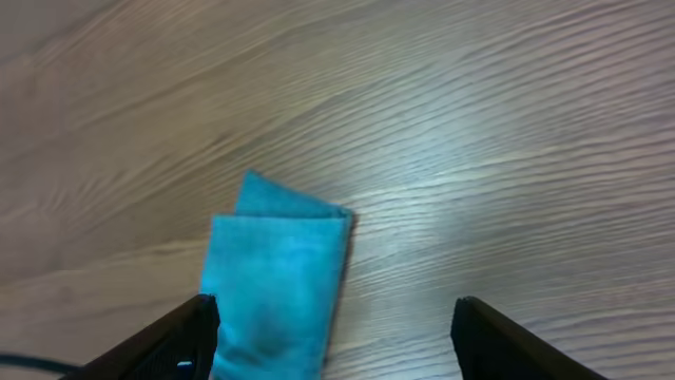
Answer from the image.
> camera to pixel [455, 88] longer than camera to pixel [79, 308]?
no
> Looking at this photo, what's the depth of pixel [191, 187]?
18.3 inches
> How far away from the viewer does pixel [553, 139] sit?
13.1 inches
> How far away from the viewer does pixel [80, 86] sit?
21.1 inches
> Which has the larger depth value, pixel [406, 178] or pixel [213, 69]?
pixel [213, 69]
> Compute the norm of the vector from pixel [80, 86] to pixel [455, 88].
22.0 inches
